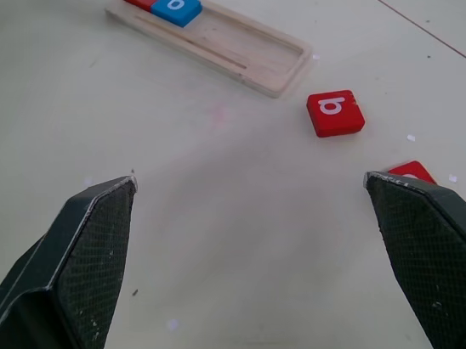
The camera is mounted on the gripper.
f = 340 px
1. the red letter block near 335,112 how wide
Something like 3.2 centimeters.
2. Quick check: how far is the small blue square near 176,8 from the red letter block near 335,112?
Straight line: 15.9 centimeters.
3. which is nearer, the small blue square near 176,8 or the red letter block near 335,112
Closer: the red letter block
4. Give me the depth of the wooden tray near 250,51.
That's 25.9 centimeters.
